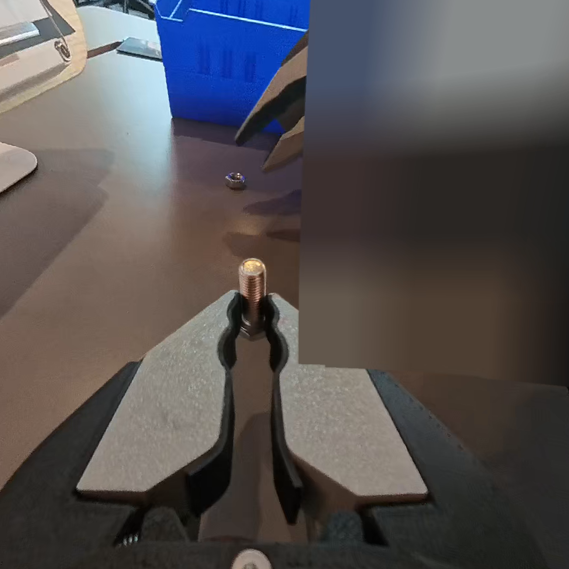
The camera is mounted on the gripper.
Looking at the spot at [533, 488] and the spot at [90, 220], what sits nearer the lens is the spot at [533, 488].
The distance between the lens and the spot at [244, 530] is 141 millimeters.
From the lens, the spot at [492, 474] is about 186 millimeters away.
